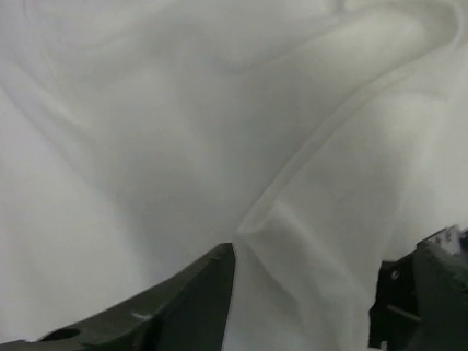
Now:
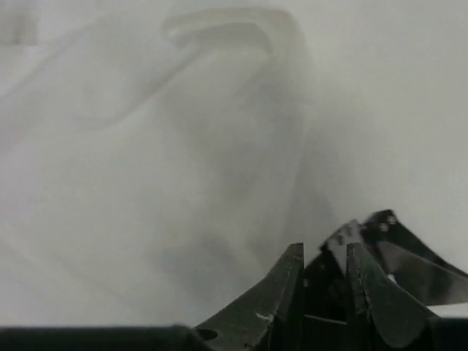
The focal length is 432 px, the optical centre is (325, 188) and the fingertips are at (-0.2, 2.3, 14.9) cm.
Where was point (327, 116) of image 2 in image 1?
[452, 118]
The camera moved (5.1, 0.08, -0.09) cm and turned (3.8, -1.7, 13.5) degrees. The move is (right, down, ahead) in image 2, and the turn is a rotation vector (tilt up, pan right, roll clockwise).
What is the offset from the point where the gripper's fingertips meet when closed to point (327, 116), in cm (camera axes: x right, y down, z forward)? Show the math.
In image 1: (452, 118)
Lens distortion: small
With the camera's turn undone = (452, 118) rotated by (-3.8, 1.7, -13.5) degrees = (448, 117)
Shift in x = 448 - 327 = 121 px
Pixels from centre = 448 - 325 = 123 px
Depth = (focal length * move right - pixels from centre * move ahead) / shift = (432 * 5.1 - 123 * (-0.09)) / 121 = (2203.2 - (-11.07)) / 121 = 2214.27 / 121 = 18.3 cm
Right of the camera = (x - centre x) * depth / focal length = (327 - 325) * 18.3 / 432 = 0.1 cm
Down from the camera = (y - centre y) * depth / focal length = (116 - 188) * 18.3 / 432 = -3.1 cm
From the fingertips = (right, down, depth) - fingertips = (0.1, -3.1, 18.3) - (-0.2, 2.3, 14.9) = (0.3, -5.4, 3.4) cm
Between the fingers? no
